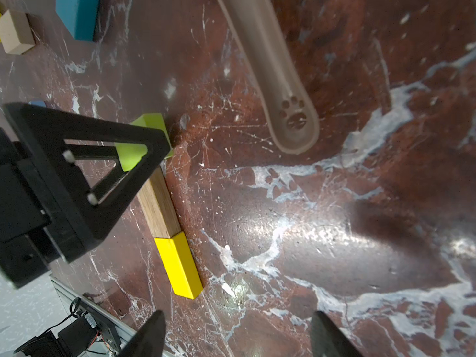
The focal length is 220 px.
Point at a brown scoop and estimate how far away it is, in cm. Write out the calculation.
Pixel: (264, 56)
Edge pixels: (252, 79), (293, 62)
Span in the image = √((293 - 252)² + (79 - 62)²) = 44 px
Real span ≈ 1.9 cm
Distance from the camera = focal length · real span / span in the image = 220 · 1.9 / 44 = 9.5 cm
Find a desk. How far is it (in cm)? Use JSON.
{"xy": [387, 241], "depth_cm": 11.1}
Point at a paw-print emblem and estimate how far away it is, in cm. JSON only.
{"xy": [294, 115], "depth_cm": 10.4}
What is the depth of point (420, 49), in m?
0.083
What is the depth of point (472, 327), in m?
0.103
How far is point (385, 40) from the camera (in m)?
0.088
